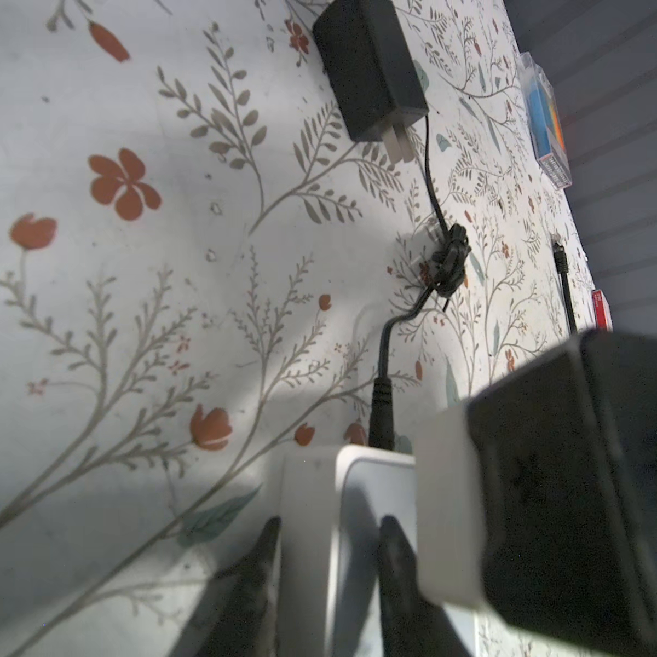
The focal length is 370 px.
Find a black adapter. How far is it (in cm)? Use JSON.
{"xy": [357, 35], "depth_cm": 15.1}
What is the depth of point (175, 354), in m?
0.092
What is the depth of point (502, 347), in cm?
25.0
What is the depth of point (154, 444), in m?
0.084
